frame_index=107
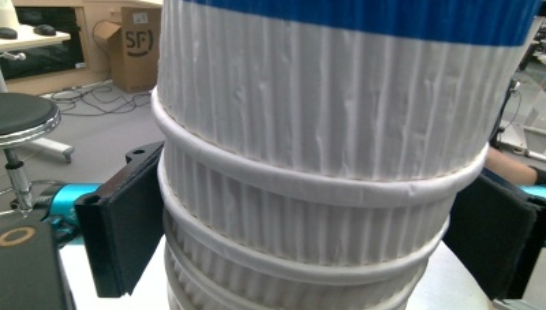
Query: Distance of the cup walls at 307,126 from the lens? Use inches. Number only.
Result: 1.7
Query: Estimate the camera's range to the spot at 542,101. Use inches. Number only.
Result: 109.4
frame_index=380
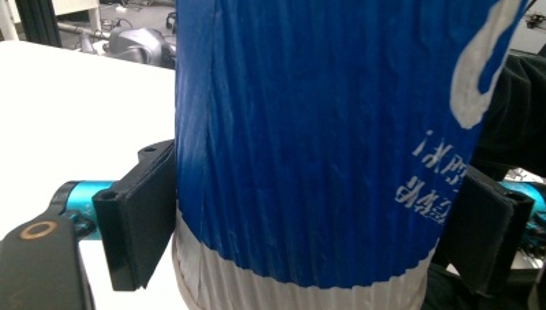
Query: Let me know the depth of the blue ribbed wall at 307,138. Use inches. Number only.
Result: 2.2
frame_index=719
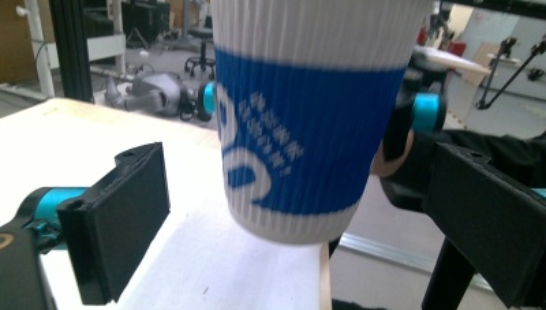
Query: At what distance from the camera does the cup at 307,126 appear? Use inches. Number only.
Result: 3.4
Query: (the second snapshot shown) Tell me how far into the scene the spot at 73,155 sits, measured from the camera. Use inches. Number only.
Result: 11.8
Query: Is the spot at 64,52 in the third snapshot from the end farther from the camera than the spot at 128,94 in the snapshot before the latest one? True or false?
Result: True.
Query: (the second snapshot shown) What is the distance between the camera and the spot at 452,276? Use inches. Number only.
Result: 13.5
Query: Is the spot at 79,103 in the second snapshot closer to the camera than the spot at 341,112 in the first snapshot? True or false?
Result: False.
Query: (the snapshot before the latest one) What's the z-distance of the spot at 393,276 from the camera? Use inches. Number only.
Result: 2.7
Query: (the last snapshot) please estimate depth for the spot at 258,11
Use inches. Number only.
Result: 2.9
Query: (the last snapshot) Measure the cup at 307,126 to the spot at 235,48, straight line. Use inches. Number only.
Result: 1.2
